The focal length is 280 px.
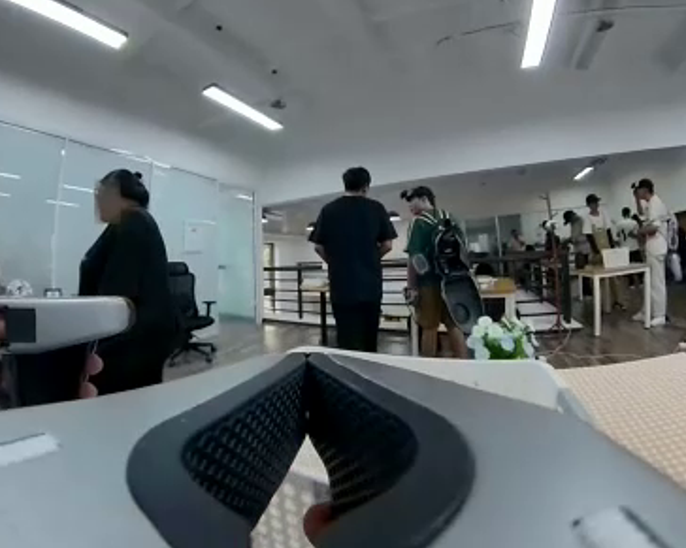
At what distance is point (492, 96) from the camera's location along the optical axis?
10.129ft

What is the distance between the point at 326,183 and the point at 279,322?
2.429 meters

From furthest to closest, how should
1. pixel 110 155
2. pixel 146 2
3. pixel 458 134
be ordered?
pixel 458 134 > pixel 110 155 > pixel 146 2

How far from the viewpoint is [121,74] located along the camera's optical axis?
2.153 meters

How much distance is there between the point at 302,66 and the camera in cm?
297.8

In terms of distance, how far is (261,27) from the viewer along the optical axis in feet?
7.244

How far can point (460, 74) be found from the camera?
3.186 m

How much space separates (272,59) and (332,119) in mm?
1471

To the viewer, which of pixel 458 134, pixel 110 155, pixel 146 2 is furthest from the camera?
pixel 458 134

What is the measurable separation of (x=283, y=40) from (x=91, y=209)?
282.6cm

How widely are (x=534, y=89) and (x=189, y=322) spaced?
504.7 centimetres

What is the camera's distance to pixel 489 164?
325.4 cm

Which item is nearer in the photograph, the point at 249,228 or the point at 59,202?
the point at 59,202

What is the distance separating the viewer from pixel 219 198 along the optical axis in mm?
3778

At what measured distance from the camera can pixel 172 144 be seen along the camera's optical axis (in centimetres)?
297.5

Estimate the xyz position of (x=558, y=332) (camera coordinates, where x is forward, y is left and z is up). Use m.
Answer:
(2.930, -2.423, -0.754)

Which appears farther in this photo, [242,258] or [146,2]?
[242,258]

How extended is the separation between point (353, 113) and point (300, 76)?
105.0cm

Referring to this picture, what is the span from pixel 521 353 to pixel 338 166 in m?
3.905

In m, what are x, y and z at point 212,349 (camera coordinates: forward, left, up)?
(3.126, 1.477, -0.919)

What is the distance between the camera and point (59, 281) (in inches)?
76.20

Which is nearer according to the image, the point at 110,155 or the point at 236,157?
the point at 110,155

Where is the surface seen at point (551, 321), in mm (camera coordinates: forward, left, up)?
(3231, -2552, -676)
